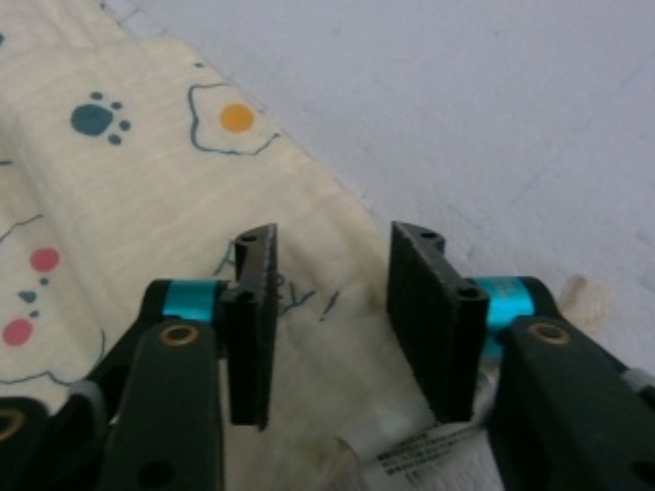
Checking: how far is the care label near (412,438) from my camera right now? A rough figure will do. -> 8 centimetres
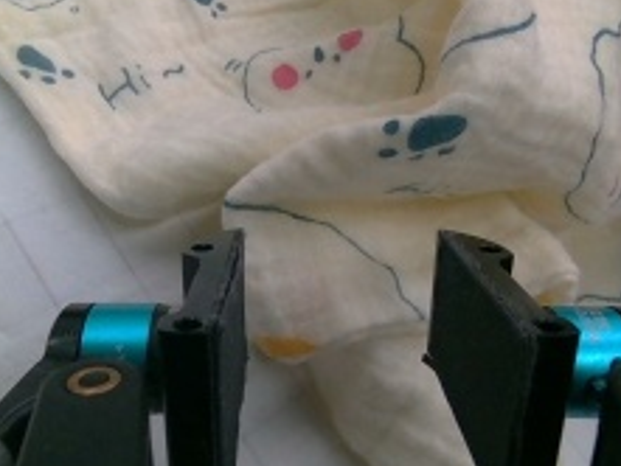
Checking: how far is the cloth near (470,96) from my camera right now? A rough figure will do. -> 10 centimetres
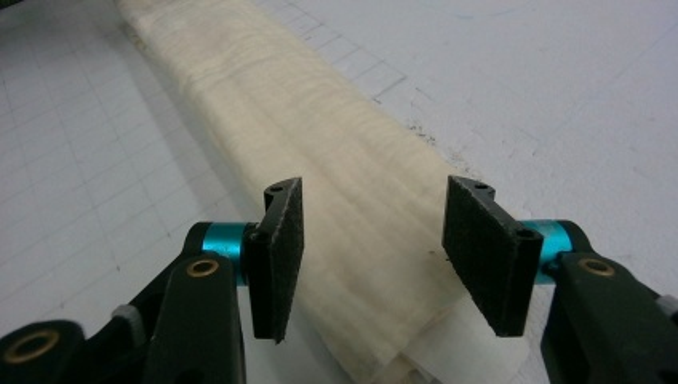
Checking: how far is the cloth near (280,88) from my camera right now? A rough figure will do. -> 18 centimetres
